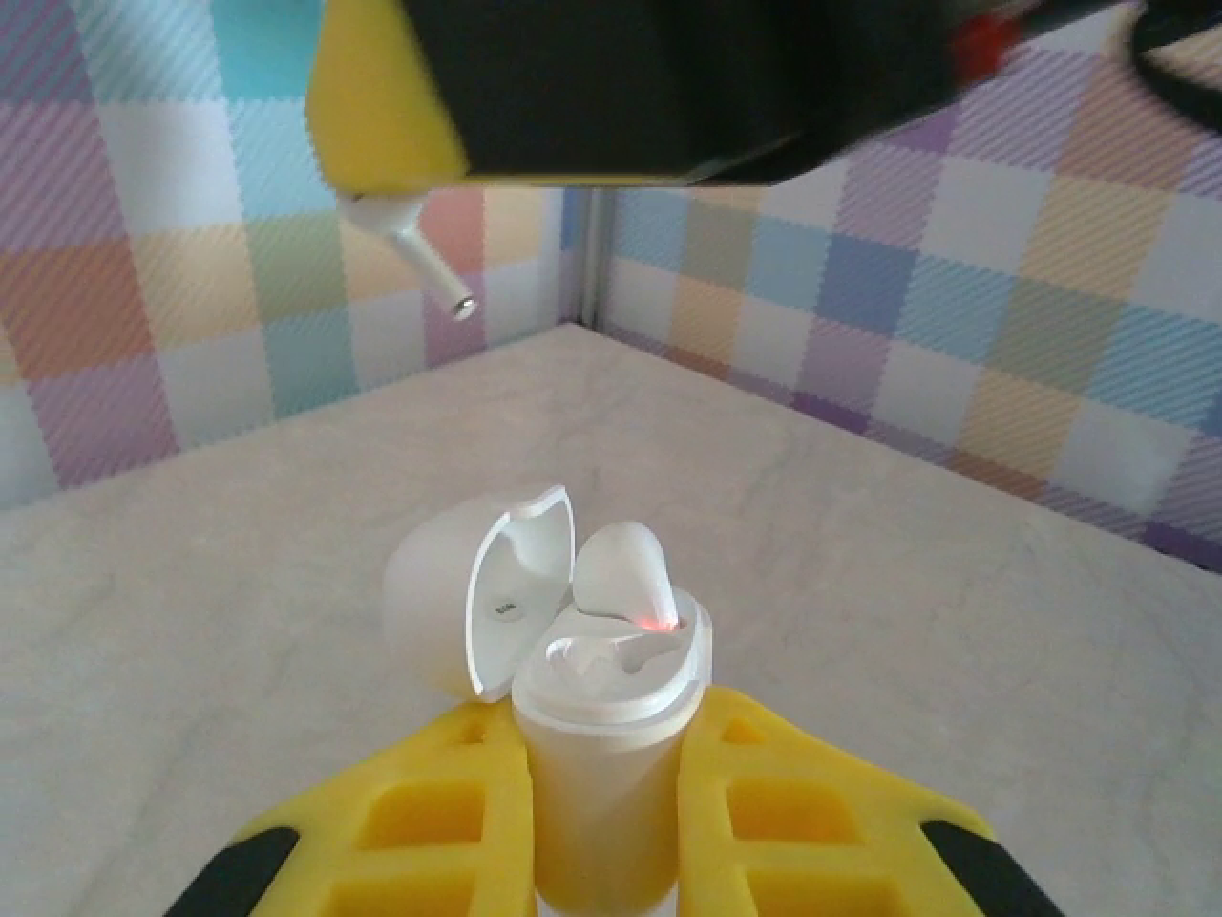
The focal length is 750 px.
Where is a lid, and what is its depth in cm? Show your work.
Location: (506, 554)
Edge pixels: (418, 675), (532, 491)
Apparent span = sqrt((532 - 418)**2 + (675 - 491)**2) = 216 px
Real span ~ 2.6 cm
Distance from the camera = focal length * real span / apparent span = 750 * 2.6 / 216 = 9.0 cm
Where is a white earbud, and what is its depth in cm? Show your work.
Location: (621, 581)
Edge pixels: (626, 522), (626, 619)
Apparent span = 619 - 522 = 97 px
Real span ~ 1.3 cm
Distance from the camera = focal length * real span / apparent span = 750 * 1.3 / 97 = 10.1 cm
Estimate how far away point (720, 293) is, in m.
0.866
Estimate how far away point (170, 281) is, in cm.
56.9
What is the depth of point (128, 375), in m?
0.568
